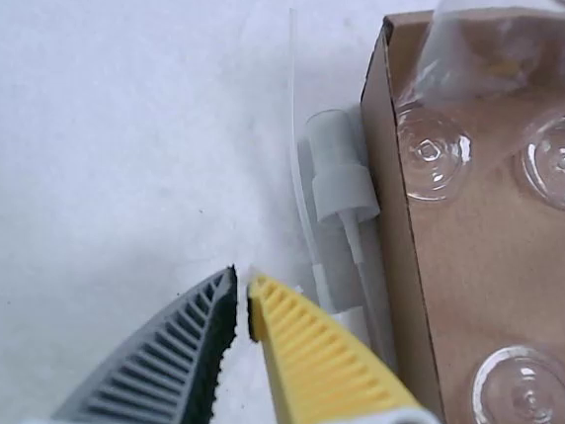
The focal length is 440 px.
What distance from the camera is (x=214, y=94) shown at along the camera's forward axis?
0.19 metres

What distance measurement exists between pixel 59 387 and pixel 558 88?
0.23m

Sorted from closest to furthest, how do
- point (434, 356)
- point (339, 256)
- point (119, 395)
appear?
point (119, 395)
point (434, 356)
point (339, 256)

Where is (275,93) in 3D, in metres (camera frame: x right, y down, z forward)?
(-0.003, -0.051, 0.193)

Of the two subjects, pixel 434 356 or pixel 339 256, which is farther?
pixel 339 256

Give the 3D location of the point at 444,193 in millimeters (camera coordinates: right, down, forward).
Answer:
(64, -7, 178)

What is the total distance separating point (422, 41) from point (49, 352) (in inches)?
6.76

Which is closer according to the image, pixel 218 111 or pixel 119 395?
pixel 119 395

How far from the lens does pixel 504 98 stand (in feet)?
0.63

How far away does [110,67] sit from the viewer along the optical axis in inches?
7.75

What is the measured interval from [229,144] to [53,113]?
0.08 meters

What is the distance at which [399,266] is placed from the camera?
14.4 cm

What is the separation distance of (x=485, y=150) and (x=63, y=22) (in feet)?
0.64

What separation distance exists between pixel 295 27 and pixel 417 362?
0.15 metres

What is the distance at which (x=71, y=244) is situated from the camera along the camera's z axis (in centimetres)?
17.4

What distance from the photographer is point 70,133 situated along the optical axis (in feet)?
0.61

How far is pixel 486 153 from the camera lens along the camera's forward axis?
0.603ft

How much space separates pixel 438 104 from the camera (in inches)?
7.42

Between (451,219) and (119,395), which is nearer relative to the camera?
(119,395)

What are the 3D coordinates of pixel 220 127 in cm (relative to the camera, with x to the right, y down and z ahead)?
(-2.6, -3.6, 18.8)

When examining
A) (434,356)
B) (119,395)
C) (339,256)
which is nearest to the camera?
(119,395)

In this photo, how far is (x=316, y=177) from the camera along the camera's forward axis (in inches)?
6.61

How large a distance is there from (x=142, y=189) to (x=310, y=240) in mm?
71
